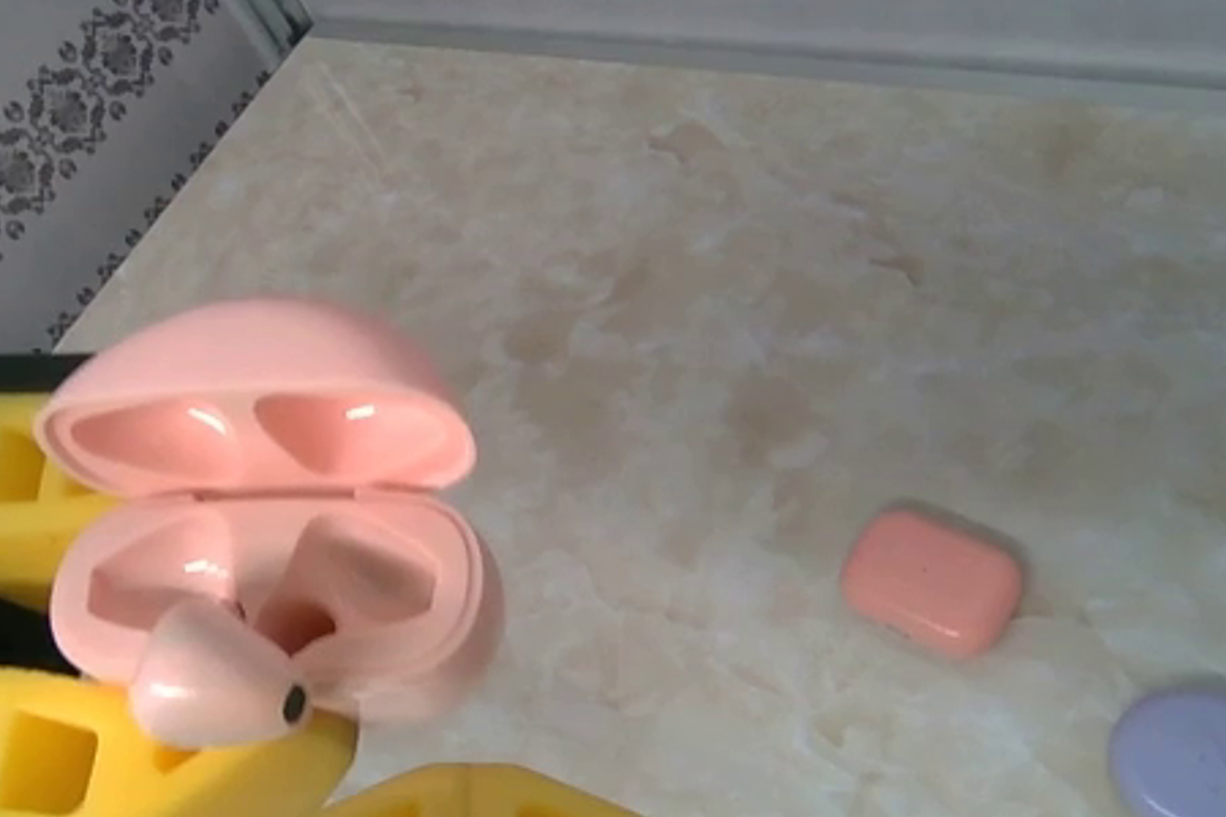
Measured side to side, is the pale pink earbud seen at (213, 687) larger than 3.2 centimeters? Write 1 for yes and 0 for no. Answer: 0
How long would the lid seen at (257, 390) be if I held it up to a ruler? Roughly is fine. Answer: 4 centimeters
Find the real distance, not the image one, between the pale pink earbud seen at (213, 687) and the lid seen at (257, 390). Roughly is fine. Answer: 3 centimeters
